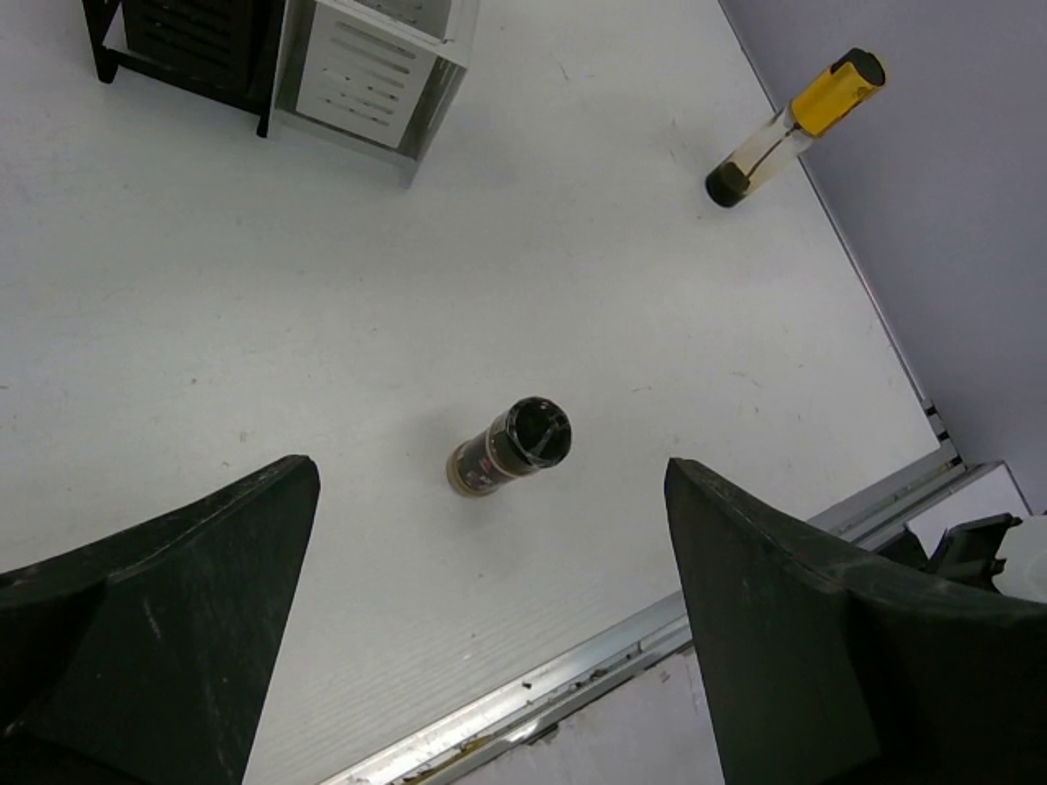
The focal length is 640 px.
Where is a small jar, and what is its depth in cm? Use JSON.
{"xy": [511, 445], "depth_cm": 34.9}
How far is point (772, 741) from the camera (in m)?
0.089
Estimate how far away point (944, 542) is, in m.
0.491
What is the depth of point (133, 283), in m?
0.394
